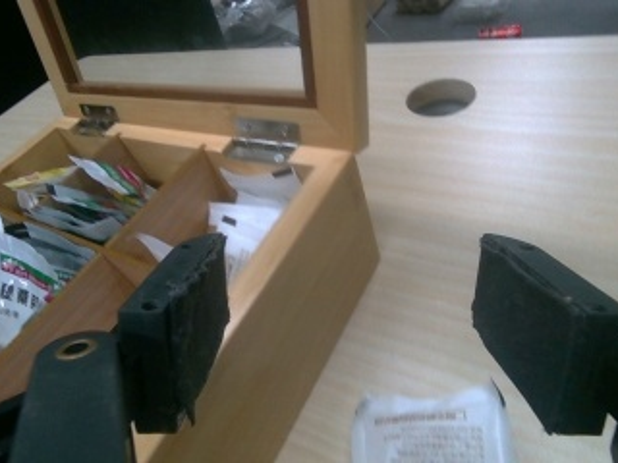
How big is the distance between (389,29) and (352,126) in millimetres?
1802

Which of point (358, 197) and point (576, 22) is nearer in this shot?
point (358, 197)

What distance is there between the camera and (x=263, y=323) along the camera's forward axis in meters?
0.146

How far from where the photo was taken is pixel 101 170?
0.717 feet

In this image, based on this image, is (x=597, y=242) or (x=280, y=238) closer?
(x=280, y=238)

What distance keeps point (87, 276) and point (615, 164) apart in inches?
10.68

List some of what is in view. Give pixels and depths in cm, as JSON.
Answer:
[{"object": "box wall", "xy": [319, 251], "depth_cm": 16.9}]

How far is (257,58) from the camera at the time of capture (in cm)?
44.4

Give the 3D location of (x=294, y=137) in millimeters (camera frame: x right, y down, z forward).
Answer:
(-6, -42, 188)

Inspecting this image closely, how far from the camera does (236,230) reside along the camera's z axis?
19.9 cm

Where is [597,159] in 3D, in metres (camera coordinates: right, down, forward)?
(0.164, -0.041, 0.235)

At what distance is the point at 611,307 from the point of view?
0.215 ft

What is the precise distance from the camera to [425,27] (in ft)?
5.521

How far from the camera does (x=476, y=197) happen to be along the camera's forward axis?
240 mm

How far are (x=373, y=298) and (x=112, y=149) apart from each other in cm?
16.9

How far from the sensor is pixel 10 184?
0.242 m

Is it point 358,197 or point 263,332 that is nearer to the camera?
point 263,332

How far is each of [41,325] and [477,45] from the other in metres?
0.360
